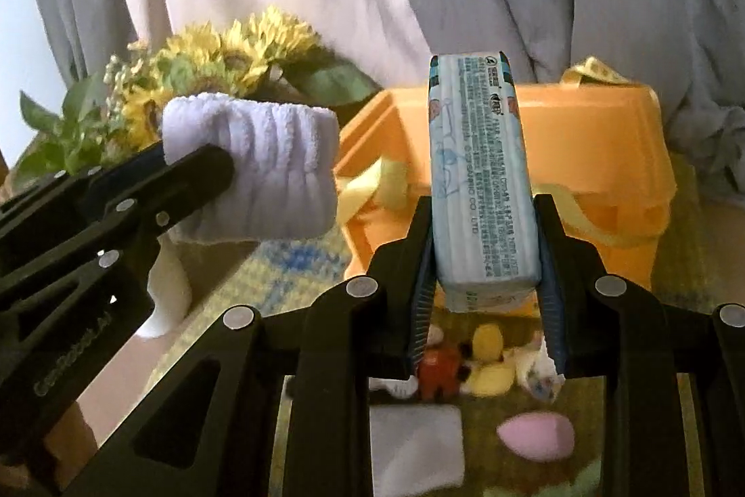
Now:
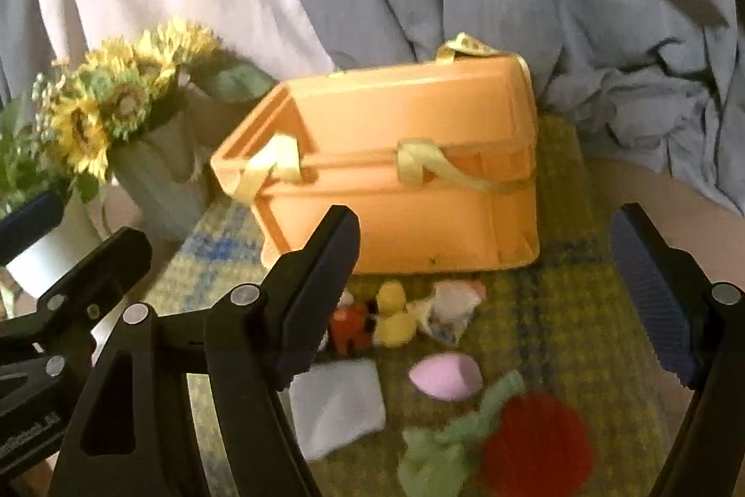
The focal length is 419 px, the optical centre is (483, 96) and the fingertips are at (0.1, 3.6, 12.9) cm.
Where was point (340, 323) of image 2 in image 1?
[430, 368]
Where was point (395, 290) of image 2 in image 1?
[492, 333]
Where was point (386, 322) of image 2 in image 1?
[481, 371]
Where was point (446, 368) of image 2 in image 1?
[539, 428]
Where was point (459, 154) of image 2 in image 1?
[593, 203]
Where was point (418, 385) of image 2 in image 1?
[506, 442]
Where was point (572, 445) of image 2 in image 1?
out of view
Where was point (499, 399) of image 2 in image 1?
[598, 474]
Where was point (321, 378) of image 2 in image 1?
[400, 420]
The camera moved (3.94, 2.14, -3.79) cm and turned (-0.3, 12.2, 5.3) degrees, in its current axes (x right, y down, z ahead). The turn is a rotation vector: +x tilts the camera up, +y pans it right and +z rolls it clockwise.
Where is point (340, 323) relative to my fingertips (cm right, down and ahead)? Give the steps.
In image 1: (430, 368)
Lens distortion: too large to triangulate
Depth by eye ≈ 28.4 cm
Right of the camera ≈ -11.4 cm
Down from the camera ≈ 18.1 cm
From the fingertips = (right, down, depth) − fingertips = (-11.4, 18.1, 28.4) − (0.1, 3.6, 12.9) = (-11.5, 14.5, 15.5) cm
Is that point where the fingertips would close? no
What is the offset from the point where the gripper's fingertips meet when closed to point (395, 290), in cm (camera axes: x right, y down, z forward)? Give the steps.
In image 1: (492, 333)
Lens distortion: too large to triangulate
Depth by eye ≈ 33.5 cm
Right of the camera ≈ -7.8 cm
Down from the camera ≈ 17.0 cm
From the fingertips = (right, down, depth) − fingertips = (-7.8, 17.0, 33.5) − (0.1, 3.6, 12.9) = (-7.9, 13.4, 20.6) cm
Is that point where the fingertips would close? no
